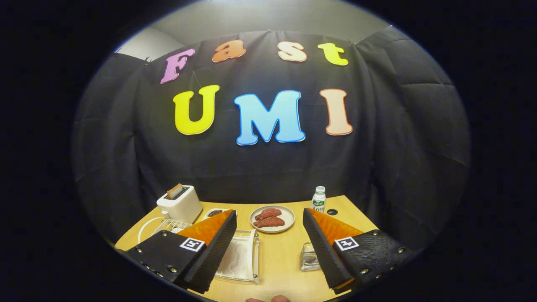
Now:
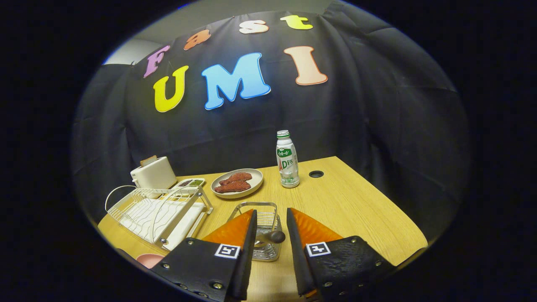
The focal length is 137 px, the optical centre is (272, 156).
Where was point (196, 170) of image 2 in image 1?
[220, 198]
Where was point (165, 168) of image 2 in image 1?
[194, 199]
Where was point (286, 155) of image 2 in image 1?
[320, 205]
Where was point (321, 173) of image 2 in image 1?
[335, 211]
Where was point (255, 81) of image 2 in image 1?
[291, 125]
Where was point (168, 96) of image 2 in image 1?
[192, 117]
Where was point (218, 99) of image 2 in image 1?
[252, 136]
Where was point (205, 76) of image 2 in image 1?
[238, 105]
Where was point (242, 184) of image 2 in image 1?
[278, 220]
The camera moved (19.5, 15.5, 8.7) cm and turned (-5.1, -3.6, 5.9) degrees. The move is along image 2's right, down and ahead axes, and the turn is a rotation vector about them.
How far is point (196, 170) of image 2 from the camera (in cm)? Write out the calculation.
Match in image 1: (220, 198)
Lens distortion: too large to triangulate
Estimated depth ≈ 69.6 cm
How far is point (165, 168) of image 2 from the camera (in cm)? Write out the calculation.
Match in image 1: (194, 199)
Lens distortion: too large to triangulate
Estimated depth ≈ 53.0 cm
